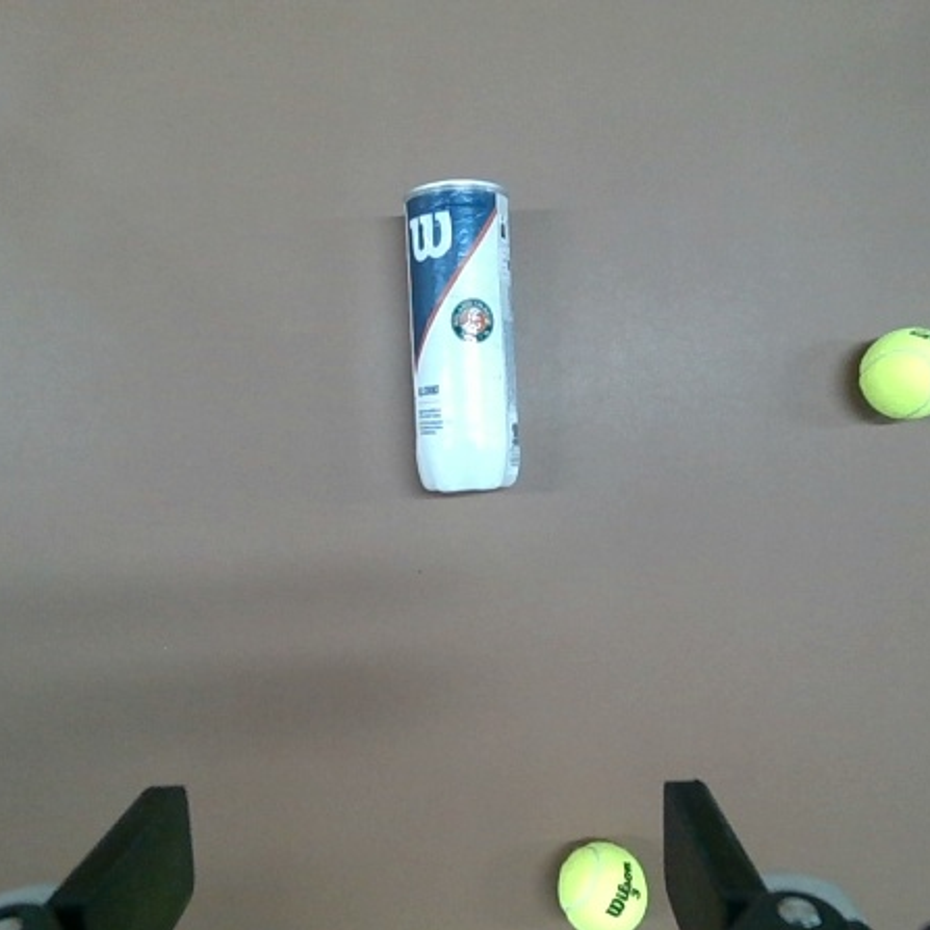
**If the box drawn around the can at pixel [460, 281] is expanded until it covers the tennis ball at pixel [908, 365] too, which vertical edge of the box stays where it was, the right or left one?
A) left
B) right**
A

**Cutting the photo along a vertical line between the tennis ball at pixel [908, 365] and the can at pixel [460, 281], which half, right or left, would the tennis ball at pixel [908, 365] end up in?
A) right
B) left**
A

